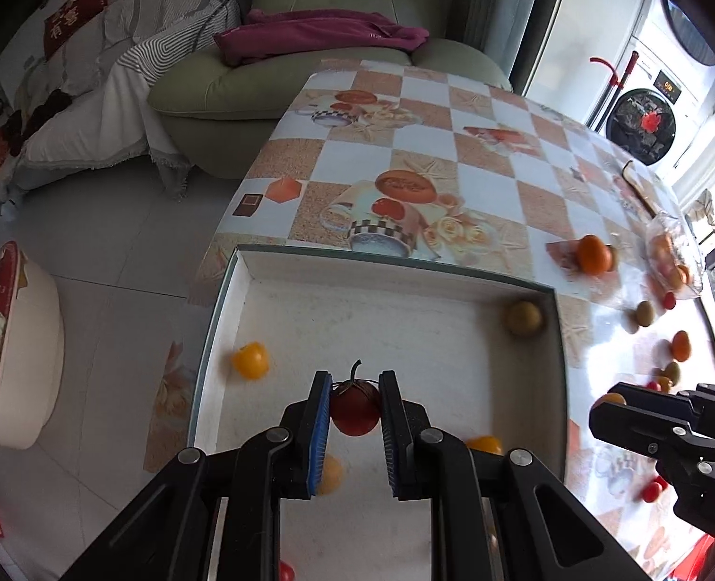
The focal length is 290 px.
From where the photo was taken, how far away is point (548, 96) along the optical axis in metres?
0.630

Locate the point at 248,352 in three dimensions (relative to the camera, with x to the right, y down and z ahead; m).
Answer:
(-0.060, 0.034, 0.150)

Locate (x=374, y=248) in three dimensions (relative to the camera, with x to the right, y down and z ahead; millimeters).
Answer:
(12, -31, 210)

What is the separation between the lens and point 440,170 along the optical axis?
252mm

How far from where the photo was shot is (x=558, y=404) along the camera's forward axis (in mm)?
136

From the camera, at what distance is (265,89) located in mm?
555

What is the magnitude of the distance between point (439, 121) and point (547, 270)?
0.211 metres

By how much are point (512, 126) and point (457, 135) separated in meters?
0.114

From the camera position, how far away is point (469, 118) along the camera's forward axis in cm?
30.6

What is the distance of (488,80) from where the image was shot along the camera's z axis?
19.40 inches

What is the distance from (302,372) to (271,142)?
0.759 feet

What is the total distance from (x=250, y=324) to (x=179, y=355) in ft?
0.189

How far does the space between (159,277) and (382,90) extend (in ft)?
2.900

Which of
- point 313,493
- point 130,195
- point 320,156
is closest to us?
point 313,493

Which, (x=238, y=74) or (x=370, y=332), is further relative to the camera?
(x=238, y=74)

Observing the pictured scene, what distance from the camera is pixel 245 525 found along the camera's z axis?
0.042 meters

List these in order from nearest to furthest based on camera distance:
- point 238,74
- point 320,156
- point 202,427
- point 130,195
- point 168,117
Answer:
1. point 202,427
2. point 320,156
3. point 238,74
4. point 168,117
5. point 130,195

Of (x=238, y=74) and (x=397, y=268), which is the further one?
(x=238, y=74)

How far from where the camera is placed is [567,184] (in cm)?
26.9

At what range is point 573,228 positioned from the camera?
9.36 inches

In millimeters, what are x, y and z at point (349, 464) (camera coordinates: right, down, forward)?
(-4, 97, 142)

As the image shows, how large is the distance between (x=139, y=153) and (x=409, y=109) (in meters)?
1.075
